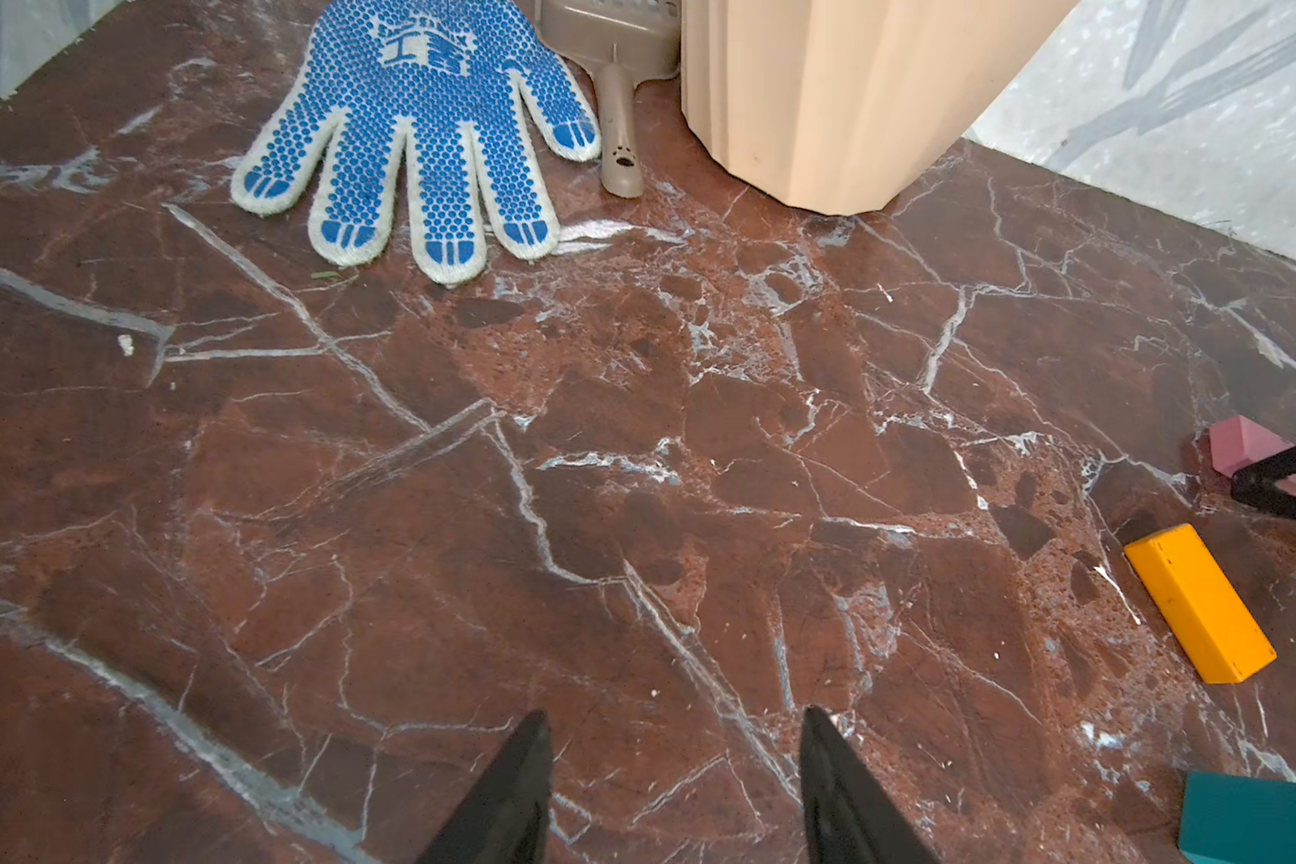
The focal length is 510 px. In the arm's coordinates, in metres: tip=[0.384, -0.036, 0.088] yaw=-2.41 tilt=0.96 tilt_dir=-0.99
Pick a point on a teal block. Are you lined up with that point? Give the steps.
Teal block: pixel (1249, 822)
Where the gripper would land if lowered vertically: (614, 736)
Offset right in the image ≈ 0.221 m
Offset up in the image ≈ -0.026 m
Image right, in the arm's axes = (cos(yaw), sin(yaw)) = (cos(-2.41), sin(-2.41)) = (-0.744, -0.668)
Image up, in the arm's axes = (-sin(yaw), cos(yaw)) = (0.668, -0.744)
Move = offset right * image right + offset up * image up = 0.221 * (-0.744, -0.668) + (-0.026) * (0.668, -0.744) = (-0.182, -0.128) m
Target = tip + move = (0.384, -0.036) + (-0.182, -0.128) = (0.202, -0.164) m
Distance to move = sqrt((-0.182)^2 + (-0.128)^2) = 0.223 m
Lined up (within 0.02 m)? 0.223 >= 0.02, so no
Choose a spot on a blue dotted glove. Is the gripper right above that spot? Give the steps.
Blue dotted glove: pixel (416, 77)
Where the gripper would land if lowered vertically: (614, 736)
Offset right in the image ≈ -0.113 m
Offset up in the image ≈ 0.271 m
Image right, in the arm's axes = (cos(yaw), sin(yaw)) = (cos(-2.41), sin(-2.41)) = (-0.744, -0.668)
Image up, in the arm's axes = (-sin(yaw), cos(yaw)) = (0.668, -0.744)
Move = offset right * image right + offset up * image up = -0.113 * (-0.744, -0.668) + 0.271 * (0.668, -0.744) = (0.265, -0.126) m
Target = tip + move = (0.384, -0.036) + (0.265, -0.126) = (0.649, -0.162) m
Distance to move = sqrt(0.265^2 + (-0.126)^2) = 0.293 m
Lined up (within 0.02 m)? 0.293 >= 0.02, so no
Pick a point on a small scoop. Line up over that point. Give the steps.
Small scoop: pixel (617, 35)
Where the gripper would land if lowered vertically: (614, 736)
Offset right in the image ≈ -0.017 m
Offset up in the image ≈ 0.323 m
Image right, in the arm's axes = (cos(yaw), sin(yaw)) = (cos(-2.41), sin(-2.41)) = (-0.744, -0.668)
Image up, in the arm's axes = (-sin(yaw), cos(yaw)) = (0.668, -0.744)
Move = offset right * image right + offset up * image up = -0.017 * (-0.744, -0.668) + 0.323 * (0.668, -0.744) = (0.228, -0.229) m
Target = tip + move = (0.384, -0.036) + (0.228, -0.229) = (0.612, -0.265) m
Distance to move = sqrt(0.228^2 + (-0.229)^2) = 0.323 m
Lined up before the move (within 0.02 m)? 0.323 >= 0.02, so no
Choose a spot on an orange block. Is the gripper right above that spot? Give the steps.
Orange block: pixel (1224, 641)
Where the gripper would land if lowered vertically: (614, 736)
Offset right in the image ≈ 0.255 m
Offset up in the image ≈ 0.031 m
Image right, in the arm's axes = (cos(yaw), sin(yaw)) = (cos(-2.41), sin(-2.41)) = (-0.744, -0.668)
Image up, in the arm's axes = (-sin(yaw), cos(yaw)) = (0.668, -0.744)
Move = offset right * image right + offset up * image up = 0.255 * (-0.744, -0.668) + 0.031 * (0.668, -0.744) = (-0.169, -0.193) m
Target = tip + move = (0.384, -0.036) + (-0.169, -0.193) = (0.215, -0.229) m
Distance to move = sqrt((-0.169)^2 + (-0.193)^2) = 0.257 m
Lined up (within 0.02 m)? 0.257 >= 0.02, so no
